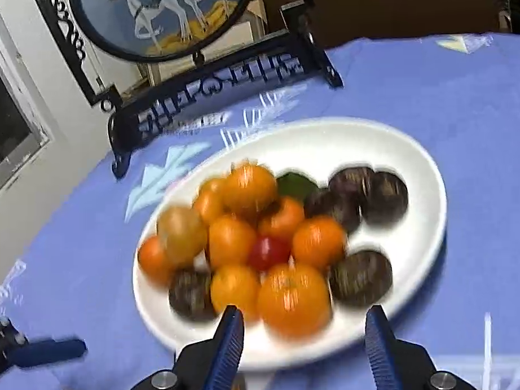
**What does the red fruit at pixel (x=270, y=251) measure across?**
Approx. 1.0 in.

**hey which is further back, the dark round fruit at pixel (x=358, y=279) or the white plate**
The white plate.

**For this image, determine the depth of the red fruit at pixel (x=270, y=251).**
Approx. 9.0 in.

